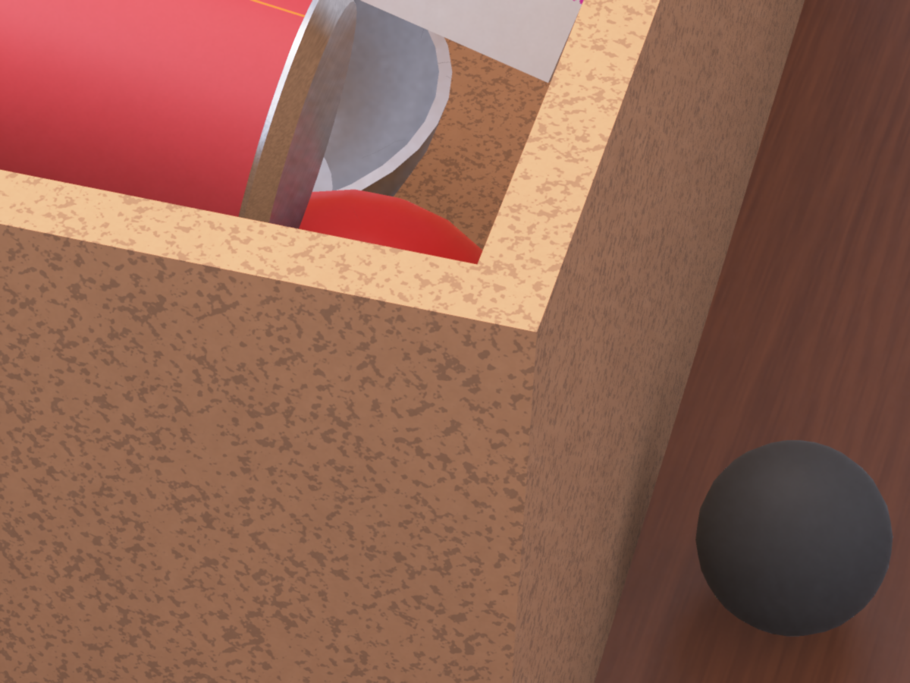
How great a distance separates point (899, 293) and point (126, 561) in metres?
0.270

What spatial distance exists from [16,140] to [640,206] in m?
0.112

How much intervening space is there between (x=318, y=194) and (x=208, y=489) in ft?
0.481

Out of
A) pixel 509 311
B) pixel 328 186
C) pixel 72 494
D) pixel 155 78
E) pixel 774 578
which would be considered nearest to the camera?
pixel 509 311

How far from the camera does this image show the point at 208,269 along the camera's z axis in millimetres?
450

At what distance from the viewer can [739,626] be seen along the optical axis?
0.631 m

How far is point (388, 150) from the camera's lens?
28.13 inches

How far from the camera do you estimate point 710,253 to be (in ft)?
2.230

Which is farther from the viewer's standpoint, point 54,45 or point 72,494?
point 54,45

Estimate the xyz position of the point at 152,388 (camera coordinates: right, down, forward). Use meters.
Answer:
(-0.047, 0.007, 0.469)

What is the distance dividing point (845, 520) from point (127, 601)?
0.167 m

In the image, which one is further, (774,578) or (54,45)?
(774,578)

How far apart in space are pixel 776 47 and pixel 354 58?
0.336 ft

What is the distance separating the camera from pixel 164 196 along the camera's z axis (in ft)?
1.787

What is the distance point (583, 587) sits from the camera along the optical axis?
56.5cm

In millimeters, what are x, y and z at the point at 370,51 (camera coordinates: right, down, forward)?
(-20, -69, 731)

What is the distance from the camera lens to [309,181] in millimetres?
589

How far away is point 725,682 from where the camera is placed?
0.620 metres

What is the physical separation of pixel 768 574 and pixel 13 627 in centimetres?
16.4

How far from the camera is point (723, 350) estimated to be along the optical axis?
2.280ft

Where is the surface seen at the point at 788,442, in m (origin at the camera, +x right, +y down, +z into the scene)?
(0.068, 0.020, 0.620)

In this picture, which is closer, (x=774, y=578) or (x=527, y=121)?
(x=774, y=578)

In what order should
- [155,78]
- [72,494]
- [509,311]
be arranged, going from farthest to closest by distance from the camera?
1. [155,78]
2. [72,494]
3. [509,311]
